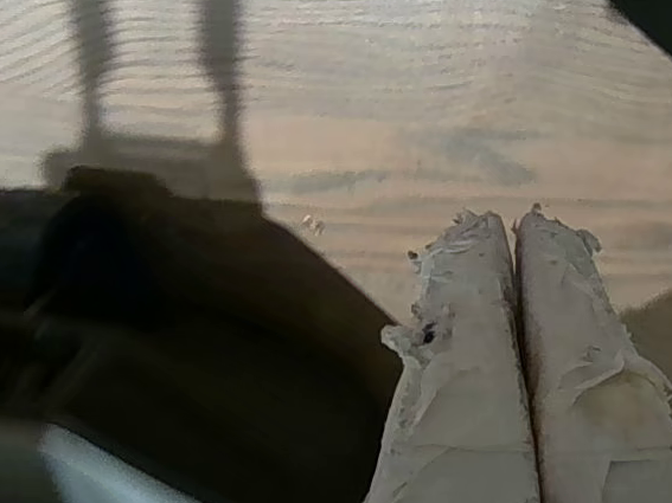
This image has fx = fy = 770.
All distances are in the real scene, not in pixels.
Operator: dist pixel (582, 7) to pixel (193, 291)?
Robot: About 38.6 cm, straight-line.
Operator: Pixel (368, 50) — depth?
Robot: 51.6 cm from the camera.
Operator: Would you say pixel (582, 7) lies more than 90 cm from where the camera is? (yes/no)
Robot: no
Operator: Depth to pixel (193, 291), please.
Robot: It's about 67.1 cm away.
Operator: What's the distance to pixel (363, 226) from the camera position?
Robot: Close to 59.4 cm.
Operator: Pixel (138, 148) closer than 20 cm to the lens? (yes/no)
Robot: no
